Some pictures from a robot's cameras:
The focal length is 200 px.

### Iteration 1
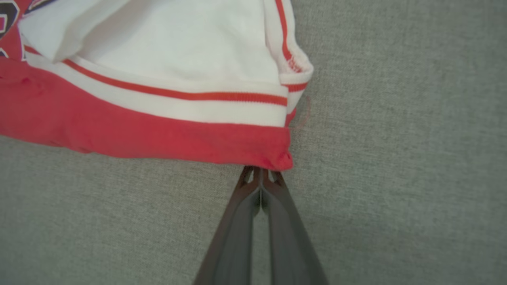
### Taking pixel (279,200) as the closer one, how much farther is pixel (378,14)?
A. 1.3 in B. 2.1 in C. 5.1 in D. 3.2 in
A. 1.3 in


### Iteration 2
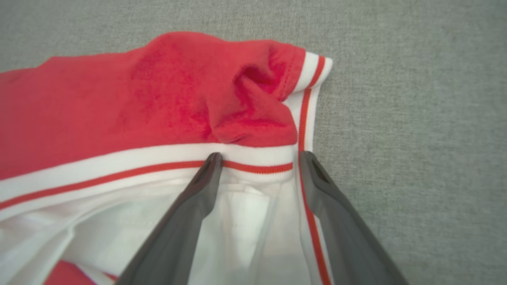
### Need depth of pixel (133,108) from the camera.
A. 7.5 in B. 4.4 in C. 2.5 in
B. 4.4 in

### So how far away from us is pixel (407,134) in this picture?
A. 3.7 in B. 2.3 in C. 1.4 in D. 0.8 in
A. 3.7 in


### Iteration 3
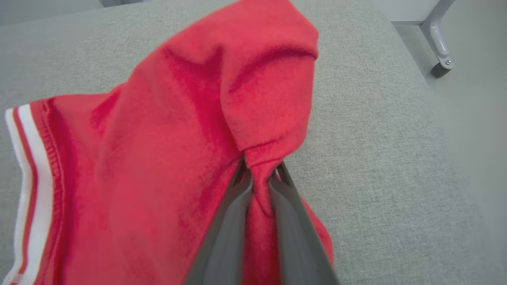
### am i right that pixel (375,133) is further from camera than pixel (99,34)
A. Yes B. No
B. No

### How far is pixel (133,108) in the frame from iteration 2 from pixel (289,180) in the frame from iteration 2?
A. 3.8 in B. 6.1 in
A. 3.8 in

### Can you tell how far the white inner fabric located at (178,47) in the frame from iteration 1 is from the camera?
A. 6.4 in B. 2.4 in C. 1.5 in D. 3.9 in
D. 3.9 in

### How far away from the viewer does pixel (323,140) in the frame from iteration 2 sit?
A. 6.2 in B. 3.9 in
B. 3.9 in

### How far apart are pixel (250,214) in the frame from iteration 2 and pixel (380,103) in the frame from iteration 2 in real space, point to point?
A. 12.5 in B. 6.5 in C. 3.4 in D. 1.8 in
C. 3.4 in

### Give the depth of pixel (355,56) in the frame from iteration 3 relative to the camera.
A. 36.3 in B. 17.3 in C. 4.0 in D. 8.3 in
D. 8.3 in

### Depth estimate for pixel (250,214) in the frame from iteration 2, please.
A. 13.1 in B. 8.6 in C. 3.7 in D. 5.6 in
C. 3.7 in

